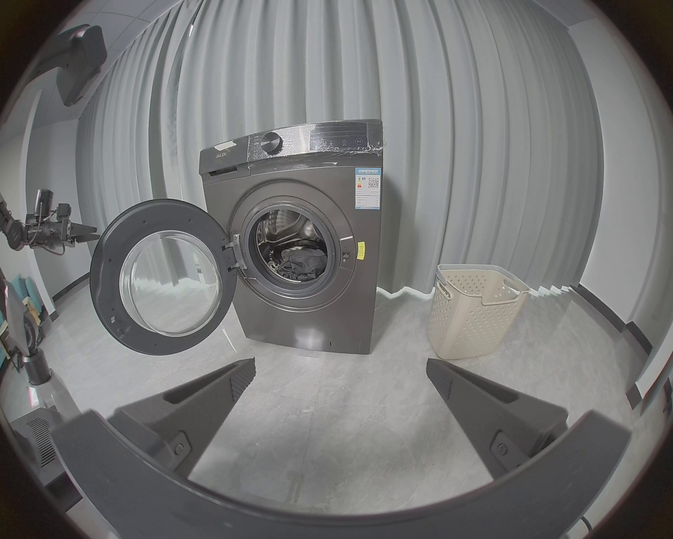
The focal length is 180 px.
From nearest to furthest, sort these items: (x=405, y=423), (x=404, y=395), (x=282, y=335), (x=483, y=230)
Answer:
(x=405, y=423) → (x=404, y=395) → (x=282, y=335) → (x=483, y=230)

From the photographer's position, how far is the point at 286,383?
62.2 cm

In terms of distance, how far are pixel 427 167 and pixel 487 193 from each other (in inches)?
16.11

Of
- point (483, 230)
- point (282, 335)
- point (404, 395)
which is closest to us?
point (404, 395)

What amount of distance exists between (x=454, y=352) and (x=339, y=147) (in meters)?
0.85

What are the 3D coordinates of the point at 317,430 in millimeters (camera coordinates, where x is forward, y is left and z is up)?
(459, 62, -518)

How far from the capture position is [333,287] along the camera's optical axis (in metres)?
0.61

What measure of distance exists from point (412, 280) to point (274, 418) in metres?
1.07

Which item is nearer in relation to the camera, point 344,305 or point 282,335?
point 344,305

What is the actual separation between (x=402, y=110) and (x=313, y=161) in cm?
70.5

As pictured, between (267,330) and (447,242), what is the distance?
110.7 cm

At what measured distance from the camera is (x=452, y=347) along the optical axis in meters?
0.63

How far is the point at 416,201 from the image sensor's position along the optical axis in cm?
95.7

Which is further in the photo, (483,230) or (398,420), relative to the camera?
(483,230)

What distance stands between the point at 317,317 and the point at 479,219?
108.6cm

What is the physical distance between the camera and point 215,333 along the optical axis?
845mm

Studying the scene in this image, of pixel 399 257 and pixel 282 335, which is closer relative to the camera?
pixel 282 335

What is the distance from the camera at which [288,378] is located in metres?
0.64

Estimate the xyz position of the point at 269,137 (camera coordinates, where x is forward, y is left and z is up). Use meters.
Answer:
(0.413, 0.186, 0.360)

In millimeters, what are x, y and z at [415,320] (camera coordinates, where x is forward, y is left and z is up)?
(933, -431, -284)

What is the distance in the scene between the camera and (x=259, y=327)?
752mm

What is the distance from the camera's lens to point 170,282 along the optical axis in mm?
1126

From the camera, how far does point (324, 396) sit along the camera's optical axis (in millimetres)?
577
